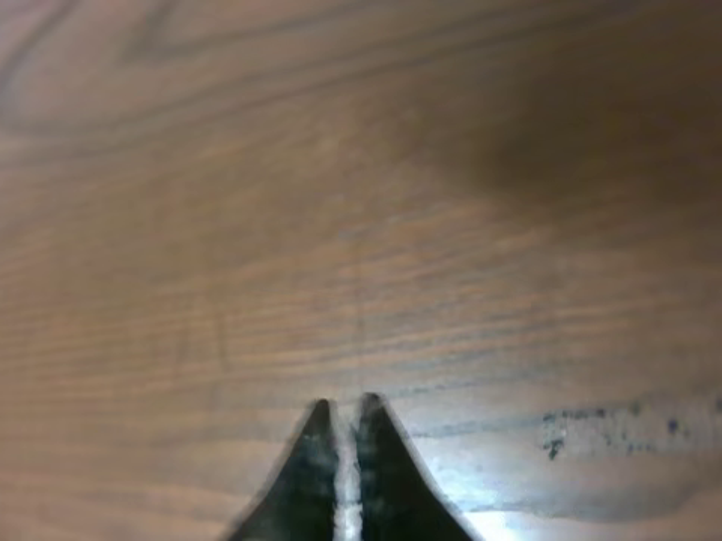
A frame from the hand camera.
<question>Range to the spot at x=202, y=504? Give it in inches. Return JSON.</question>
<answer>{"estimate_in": 8.8}</answer>
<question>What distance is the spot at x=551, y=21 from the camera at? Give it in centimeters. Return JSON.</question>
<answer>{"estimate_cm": 17.6}</answer>
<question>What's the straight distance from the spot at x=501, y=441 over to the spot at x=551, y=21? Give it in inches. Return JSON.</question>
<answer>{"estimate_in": 6.0}</answer>
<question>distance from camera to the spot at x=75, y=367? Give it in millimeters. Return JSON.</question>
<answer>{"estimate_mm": 245}</answer>
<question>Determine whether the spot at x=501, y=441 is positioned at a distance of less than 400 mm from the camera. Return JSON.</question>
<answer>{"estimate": true}</answer>
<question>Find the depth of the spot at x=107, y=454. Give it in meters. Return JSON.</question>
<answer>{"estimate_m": 0.240}</answer>
